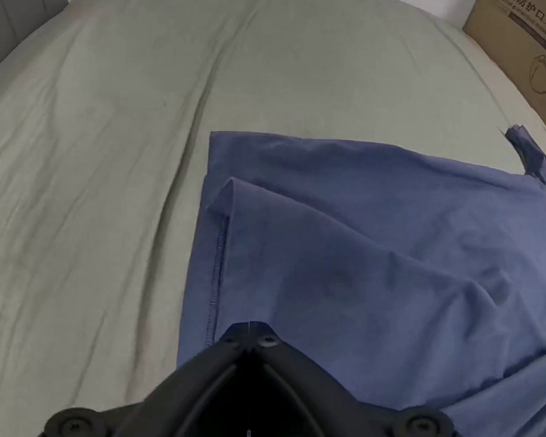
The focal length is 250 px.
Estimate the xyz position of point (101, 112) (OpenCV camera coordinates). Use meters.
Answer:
(-0.162, -0.103, 0.191)

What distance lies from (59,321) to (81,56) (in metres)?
0.351

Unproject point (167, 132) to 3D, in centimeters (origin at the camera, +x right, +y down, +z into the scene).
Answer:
(-8.5, -7.1, 18.7)

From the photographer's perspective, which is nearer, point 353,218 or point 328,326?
point 328,326

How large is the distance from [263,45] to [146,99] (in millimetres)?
163

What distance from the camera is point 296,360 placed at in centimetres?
7.5

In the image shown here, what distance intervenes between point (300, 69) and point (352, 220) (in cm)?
18.5

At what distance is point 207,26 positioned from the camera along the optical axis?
0.940 feet

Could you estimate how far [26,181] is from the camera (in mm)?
150

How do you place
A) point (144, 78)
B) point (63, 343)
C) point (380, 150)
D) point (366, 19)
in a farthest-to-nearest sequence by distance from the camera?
1. point (366, 19)
2. point (144, 78)
3. point (380, 150)
4. point (63, 343)

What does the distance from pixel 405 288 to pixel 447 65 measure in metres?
0.467

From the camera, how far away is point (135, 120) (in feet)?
0.623

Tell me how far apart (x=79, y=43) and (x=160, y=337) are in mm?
446

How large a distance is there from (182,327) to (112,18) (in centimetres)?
52.4

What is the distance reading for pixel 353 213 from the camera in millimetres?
173

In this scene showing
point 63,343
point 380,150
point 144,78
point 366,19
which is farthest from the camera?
point 366,19

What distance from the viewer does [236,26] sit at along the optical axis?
0.958 ft

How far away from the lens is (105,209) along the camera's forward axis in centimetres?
15.1

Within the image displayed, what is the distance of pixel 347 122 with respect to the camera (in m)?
0.218

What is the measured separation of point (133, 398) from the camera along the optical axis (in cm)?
10.4

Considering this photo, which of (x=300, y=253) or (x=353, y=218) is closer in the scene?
(x=300, y=253)

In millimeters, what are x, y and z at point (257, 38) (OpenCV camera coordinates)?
(-15, -235, 277)

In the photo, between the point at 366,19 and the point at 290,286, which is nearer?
the point at 290,286
